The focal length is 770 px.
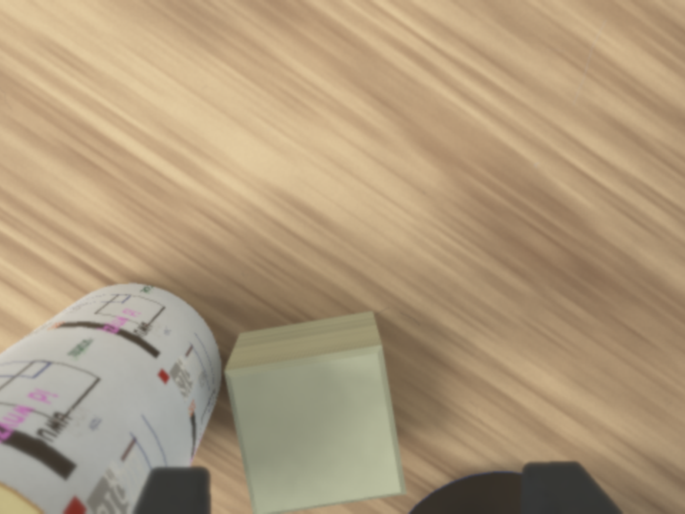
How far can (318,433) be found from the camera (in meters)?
0.197

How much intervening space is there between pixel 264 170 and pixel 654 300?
4.83 inches

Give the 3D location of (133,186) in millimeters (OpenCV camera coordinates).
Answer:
(-62, -21, 226)

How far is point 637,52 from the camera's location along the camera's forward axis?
8.81 inches

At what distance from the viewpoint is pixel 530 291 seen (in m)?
0.234

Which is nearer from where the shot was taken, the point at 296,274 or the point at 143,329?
the point at 143,329

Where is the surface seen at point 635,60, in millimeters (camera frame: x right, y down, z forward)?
(83, -56, 224)

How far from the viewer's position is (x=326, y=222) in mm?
229

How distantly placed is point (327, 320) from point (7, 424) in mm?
121

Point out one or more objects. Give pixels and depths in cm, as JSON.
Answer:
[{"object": "can", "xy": [56, 416], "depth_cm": 12.8}, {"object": "cube", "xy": [314, 414], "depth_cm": 19.6}]

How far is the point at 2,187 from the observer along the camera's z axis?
0.739 ft

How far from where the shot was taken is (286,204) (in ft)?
0.749

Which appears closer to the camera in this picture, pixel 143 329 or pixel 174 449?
pixel 174 449

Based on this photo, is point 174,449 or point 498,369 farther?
point 498,369

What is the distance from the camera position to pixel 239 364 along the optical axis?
0.199m

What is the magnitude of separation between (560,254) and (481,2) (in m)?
0.077

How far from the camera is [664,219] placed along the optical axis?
0.760 ft

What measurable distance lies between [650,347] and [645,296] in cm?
1.6
